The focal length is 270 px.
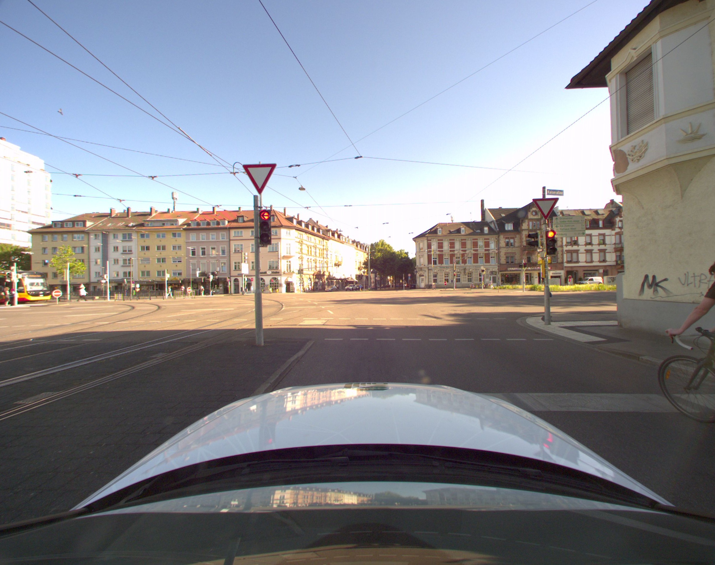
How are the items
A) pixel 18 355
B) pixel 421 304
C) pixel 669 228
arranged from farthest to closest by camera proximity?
pixel 421 304 → pixel 669 228 → pixel 18 355

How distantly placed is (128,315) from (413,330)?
14.6 m

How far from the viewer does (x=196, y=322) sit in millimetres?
10481

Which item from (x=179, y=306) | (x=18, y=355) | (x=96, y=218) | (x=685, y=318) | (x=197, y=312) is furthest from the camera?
(x=96, y=218)

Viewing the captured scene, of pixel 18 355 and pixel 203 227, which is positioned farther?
pixel 203 227

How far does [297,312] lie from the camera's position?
1304 cm

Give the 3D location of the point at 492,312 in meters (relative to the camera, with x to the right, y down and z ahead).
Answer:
(6.14, 1.45, 12.63)

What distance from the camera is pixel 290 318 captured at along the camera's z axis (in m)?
11.0

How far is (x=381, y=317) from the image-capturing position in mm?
11207

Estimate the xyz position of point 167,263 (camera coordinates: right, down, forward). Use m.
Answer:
(-42.75, -3.86, 58.46)

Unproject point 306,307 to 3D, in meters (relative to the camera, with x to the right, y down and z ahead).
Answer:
(-3.32, 1.57, 15.91)

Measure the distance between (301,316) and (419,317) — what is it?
5.03 meters

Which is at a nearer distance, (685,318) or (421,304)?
(685,318)

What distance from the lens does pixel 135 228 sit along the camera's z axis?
58.2 meters

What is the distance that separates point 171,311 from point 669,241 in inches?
814

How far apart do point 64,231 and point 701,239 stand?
89517 mm

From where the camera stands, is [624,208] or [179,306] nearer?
[624,208]

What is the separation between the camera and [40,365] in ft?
16.1

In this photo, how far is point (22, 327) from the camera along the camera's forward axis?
420 inches

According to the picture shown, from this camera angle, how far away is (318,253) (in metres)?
71.4

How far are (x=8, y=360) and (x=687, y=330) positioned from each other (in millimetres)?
10985

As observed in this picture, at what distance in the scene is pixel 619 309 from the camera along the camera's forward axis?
25.4ft

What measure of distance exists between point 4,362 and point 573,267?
241 feet
